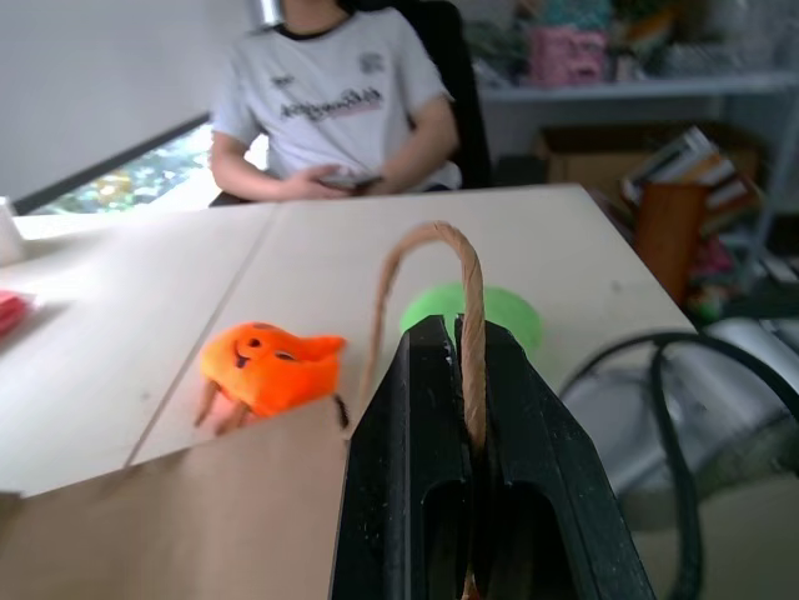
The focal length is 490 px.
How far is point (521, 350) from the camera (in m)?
0.08
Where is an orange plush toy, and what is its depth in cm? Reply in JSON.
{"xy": [267, 369], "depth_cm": 30.4}
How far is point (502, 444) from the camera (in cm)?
6.0
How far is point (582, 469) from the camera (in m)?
0.06
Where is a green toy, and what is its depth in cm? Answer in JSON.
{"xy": [508, 311], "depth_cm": 34.1}
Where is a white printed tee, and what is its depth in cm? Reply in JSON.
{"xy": [331, 96], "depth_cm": 97.2}
